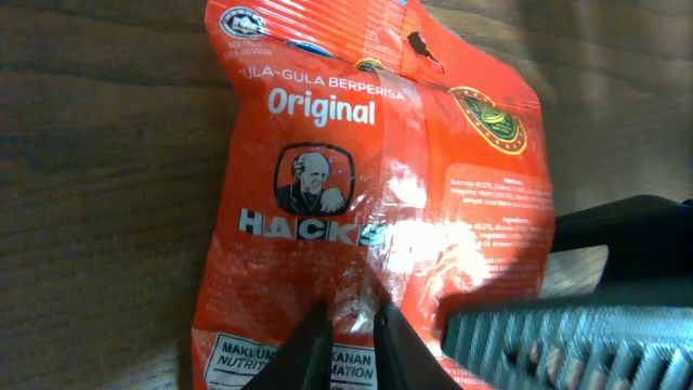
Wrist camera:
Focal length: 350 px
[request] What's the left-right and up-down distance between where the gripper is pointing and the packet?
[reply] 1.0 centimetres right and 3.5 centimetres up
